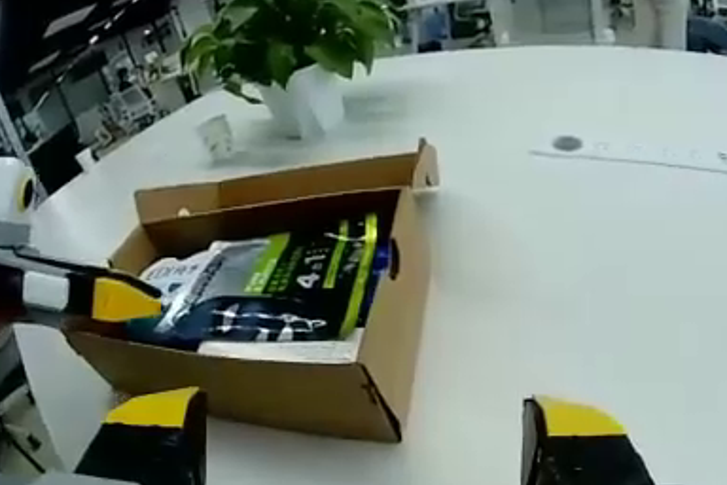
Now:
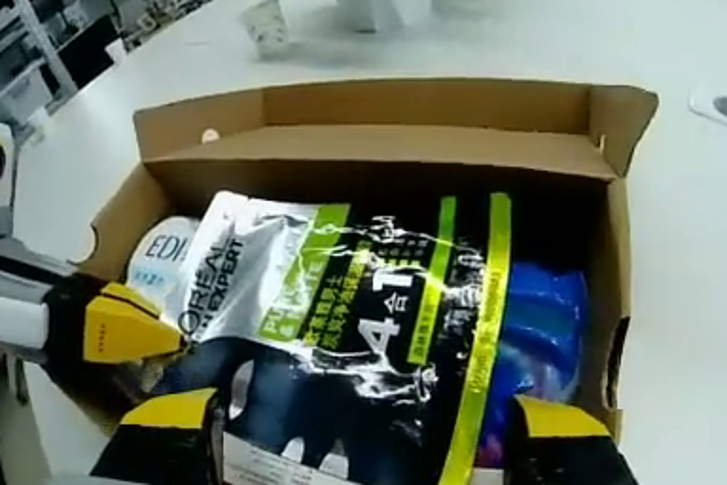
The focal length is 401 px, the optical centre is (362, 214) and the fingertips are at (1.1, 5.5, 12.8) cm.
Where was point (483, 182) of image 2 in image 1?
[350, 206]
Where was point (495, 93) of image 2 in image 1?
[365, 167]
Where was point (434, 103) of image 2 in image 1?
[331, 177]
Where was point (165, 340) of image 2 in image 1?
[150, 306]
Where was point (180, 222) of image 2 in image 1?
[170, 260]
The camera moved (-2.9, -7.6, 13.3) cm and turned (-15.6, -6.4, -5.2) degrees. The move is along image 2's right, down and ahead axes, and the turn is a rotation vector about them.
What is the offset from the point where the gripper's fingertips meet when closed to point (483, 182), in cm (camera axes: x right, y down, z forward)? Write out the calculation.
Same point in image 1: (350, 206)
Lens distortion: small
With the camera's turn undone = (350, 206) rotated by (15.6, 6.4, 5.2) degrees = (402, 94)
Parallax in y = 94 - 182 = -88 px
Pixels from centre = 94 - 214 = -120 px
Depth = (focal length * move down - pixels from centre * move ahead) / parallax = (401 * (-7.6) - (-120) * 13.3) / (-88) = (-3047.6 - (-1596)) / (-88) = -1451.6 / (-88) = 16.5 cm
Right of the camera ~ 5.2 cm
Down from the camera ~ -1.3 cm
Offset = (right, down, depth) - fingertips = (5.2, -1.3, 16.5) - (1.1, 5.5, 12.8) = (4.1, -6.8, 3.7) cm
Between the fingers? no
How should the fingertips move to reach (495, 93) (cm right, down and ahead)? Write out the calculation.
Same point in image 1: (365, 167)
Lens distortion: too large to triangulate
Estimated depth ~ 28.1 cm
Right of the camera ~ 10.0 cm
Down from the camera ~ -9.1 cm
Offset = (right, down, depth) - fingertips = (10.0, -9.1, 28.1) - (1.1, 5.5, 12.8) = (8.9, -14.6, 15.3) cm
Between the fingers? no
